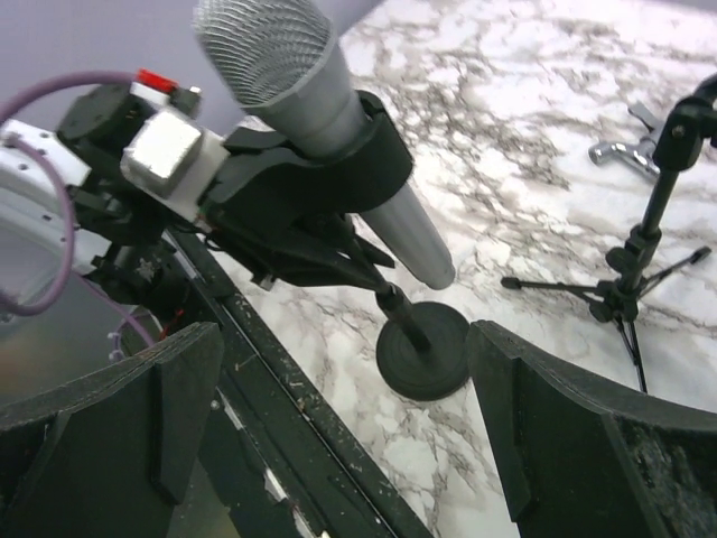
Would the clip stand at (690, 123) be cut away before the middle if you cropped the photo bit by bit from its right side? Yes.
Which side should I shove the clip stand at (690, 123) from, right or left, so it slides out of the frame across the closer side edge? Left.
